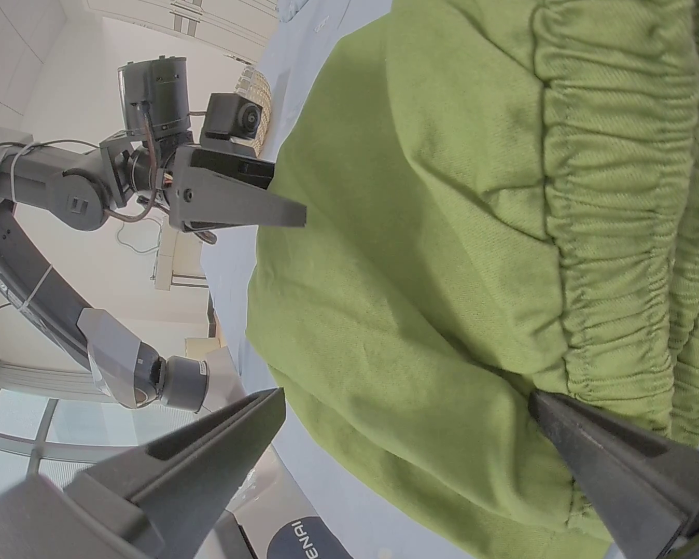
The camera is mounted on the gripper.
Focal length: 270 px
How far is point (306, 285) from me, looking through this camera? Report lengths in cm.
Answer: 15cm.
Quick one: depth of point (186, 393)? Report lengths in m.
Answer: 0.38m.
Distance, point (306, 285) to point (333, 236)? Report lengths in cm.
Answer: 3cm.
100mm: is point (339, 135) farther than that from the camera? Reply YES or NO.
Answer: YES.
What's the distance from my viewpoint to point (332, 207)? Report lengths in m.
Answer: 0.15m.
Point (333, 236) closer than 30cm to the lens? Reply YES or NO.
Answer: YES.
